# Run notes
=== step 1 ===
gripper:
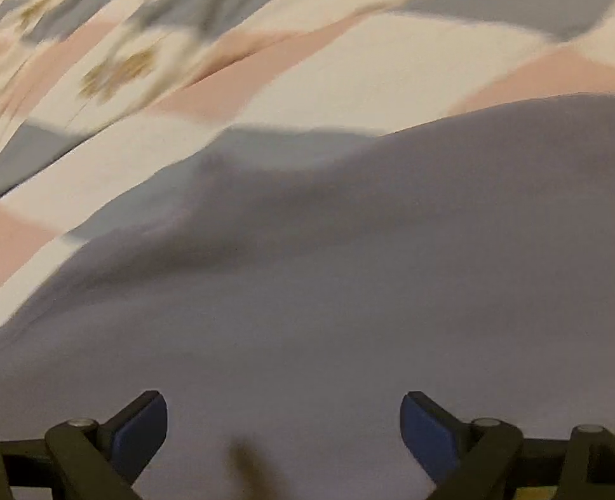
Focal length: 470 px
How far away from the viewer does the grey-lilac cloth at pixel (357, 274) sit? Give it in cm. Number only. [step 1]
21.8

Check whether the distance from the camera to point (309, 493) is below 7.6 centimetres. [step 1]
No.

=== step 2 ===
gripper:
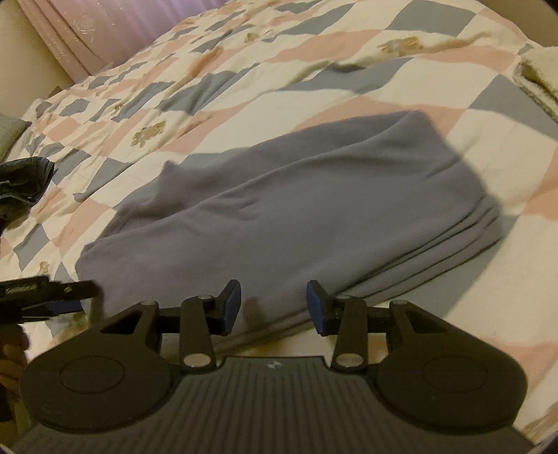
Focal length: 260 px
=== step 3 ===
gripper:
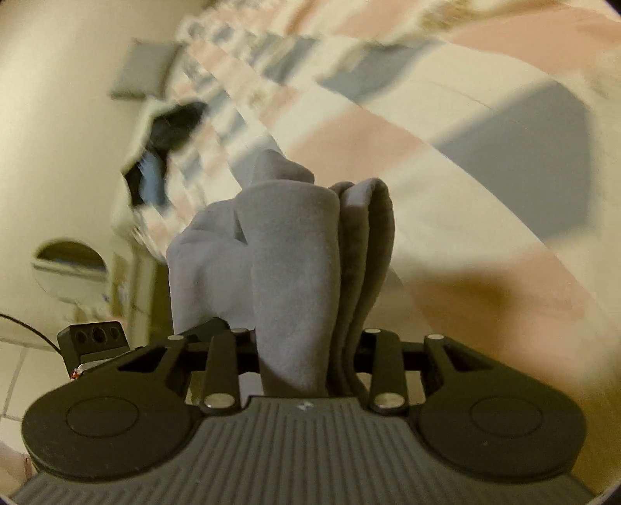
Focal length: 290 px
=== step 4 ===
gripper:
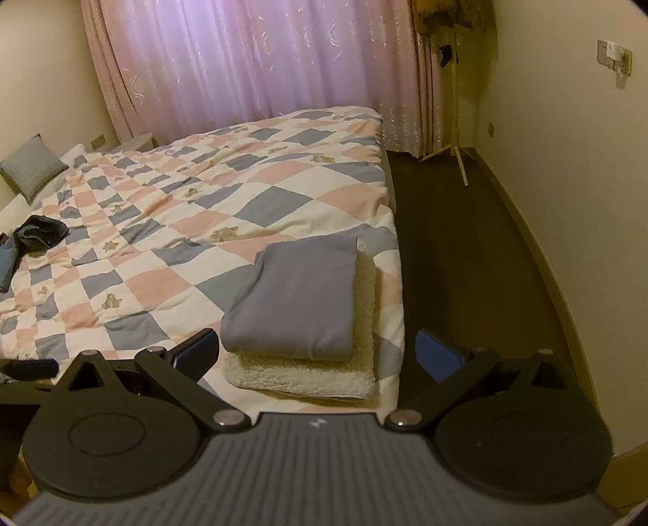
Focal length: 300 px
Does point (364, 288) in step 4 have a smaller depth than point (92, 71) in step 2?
Yes.

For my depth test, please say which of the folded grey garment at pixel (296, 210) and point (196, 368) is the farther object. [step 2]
folded grey garment at pixel (296, 210)

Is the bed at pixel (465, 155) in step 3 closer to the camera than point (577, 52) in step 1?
Yes.

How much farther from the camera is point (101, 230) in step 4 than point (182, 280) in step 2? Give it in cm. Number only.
78.7

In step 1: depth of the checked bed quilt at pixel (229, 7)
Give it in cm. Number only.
38.9

